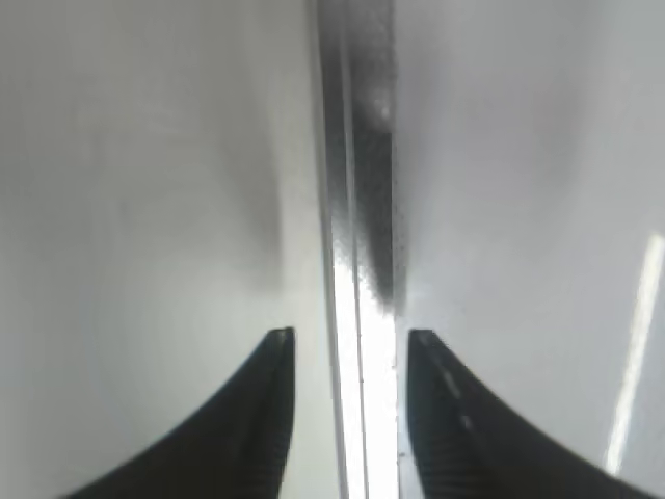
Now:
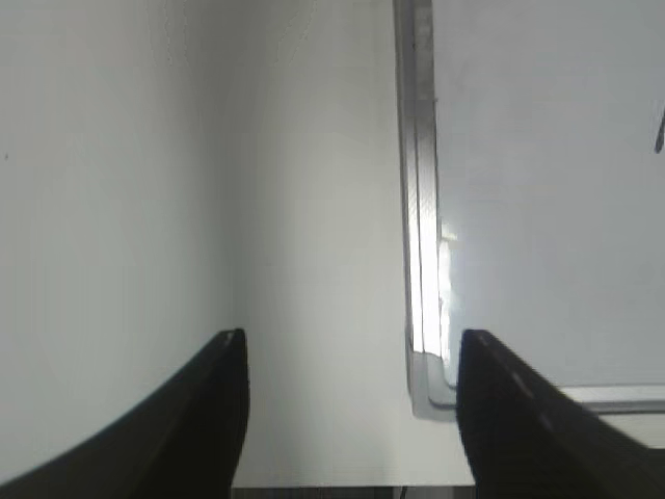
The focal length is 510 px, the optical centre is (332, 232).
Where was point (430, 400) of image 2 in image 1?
out of view
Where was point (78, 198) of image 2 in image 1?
out of view
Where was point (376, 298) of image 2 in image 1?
out of view
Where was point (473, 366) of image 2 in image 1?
on the gripper
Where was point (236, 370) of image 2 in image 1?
on the gripper
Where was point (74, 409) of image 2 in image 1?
out of view
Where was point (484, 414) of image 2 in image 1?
on the gripper
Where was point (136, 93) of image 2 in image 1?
out of view
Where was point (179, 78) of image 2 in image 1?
out of view
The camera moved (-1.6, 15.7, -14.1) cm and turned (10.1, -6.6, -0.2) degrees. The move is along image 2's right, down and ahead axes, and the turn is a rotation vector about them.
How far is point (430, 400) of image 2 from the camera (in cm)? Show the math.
In image 1: out of view, so can't triangulate
Estimated depth ≈ 32.2 cm
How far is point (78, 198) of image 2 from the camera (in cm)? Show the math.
In image 1: out of view, so can't triangulate
Estimated depth ≈ 30.7 cm
